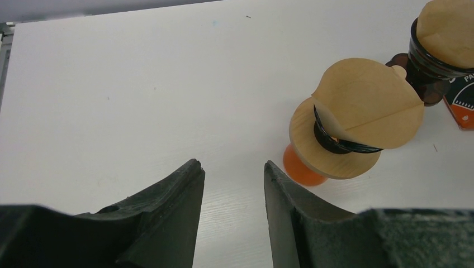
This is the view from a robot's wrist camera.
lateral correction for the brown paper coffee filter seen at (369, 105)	right
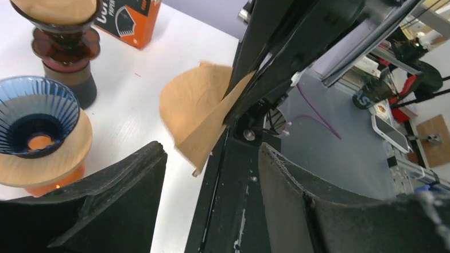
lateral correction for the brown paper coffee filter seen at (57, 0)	left
